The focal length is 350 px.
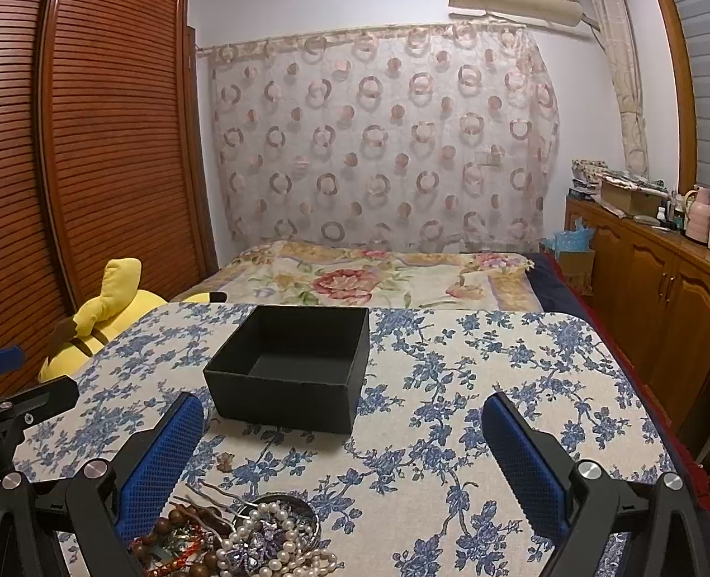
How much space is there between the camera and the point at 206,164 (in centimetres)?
216.1

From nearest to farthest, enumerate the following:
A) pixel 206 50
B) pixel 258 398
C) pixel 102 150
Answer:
pixel 258 398, pixel 102 150, pixel 206 50

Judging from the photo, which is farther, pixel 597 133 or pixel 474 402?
pixel 597 133

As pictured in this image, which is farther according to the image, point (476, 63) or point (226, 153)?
point (226, 153)

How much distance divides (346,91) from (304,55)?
1.309 ft

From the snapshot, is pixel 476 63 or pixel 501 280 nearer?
pixel 501 280

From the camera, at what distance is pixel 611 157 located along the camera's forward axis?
5.679 feet

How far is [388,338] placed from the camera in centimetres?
41.1

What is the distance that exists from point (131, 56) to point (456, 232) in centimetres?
205.1

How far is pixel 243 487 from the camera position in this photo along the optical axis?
0.223 meters

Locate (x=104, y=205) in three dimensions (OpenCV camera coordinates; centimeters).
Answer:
(-79.1, -27.3, 86.0)

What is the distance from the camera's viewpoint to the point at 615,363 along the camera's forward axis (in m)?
0.313

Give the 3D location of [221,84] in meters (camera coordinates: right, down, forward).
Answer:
(-0.922, -1.455, 1.992)

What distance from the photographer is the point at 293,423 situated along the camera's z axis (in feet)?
0.909

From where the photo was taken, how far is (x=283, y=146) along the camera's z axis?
2134mm

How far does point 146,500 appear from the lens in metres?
0.063

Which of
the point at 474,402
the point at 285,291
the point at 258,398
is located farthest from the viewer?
the point at 285,291

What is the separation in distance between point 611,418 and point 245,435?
0.345m

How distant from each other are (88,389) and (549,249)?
2062 millimetres

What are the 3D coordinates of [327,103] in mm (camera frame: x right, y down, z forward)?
(-169, -1196, 1990)

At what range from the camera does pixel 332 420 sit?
0.876 ft

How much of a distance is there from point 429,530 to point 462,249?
218.8 centimetres

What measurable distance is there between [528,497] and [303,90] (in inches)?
92.98
